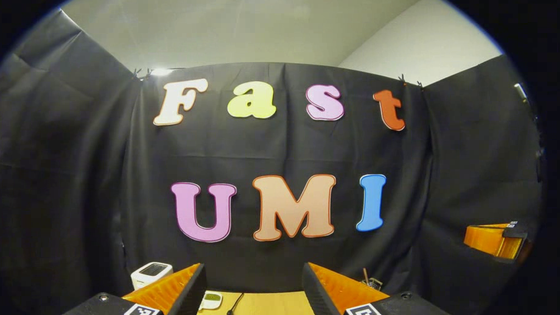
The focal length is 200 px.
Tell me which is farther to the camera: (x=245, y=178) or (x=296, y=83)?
(x=296, y=83)

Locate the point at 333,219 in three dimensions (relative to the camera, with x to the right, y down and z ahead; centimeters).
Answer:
(23.2, 28.7, 76.4)

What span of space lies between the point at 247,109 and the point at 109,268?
1123 millimetres

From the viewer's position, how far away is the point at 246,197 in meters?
0.750

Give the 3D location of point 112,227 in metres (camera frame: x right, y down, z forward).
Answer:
(-0.786, 0.358, 0.609)

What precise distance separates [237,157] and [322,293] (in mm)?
734

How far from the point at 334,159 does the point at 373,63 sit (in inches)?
53.16

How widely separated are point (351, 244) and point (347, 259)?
85 millimetres

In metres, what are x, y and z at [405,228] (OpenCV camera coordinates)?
(0.666, 0.386, 0.794)

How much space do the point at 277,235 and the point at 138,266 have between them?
73.0 cm

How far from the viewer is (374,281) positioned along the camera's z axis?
673 millimetres

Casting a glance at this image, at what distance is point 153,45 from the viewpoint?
1.553 m

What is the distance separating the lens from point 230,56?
2.032 meters

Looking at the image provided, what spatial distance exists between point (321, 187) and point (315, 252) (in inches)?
12.67

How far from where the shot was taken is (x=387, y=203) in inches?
31.80

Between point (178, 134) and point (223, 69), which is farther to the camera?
point (223, 69)

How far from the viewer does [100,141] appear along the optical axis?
61.8 centimetres

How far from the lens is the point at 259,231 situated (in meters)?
0.721

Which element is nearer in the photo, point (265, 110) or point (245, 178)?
point (245, 178)

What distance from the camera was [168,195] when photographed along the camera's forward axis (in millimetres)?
736

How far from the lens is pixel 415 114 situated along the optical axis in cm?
87.8
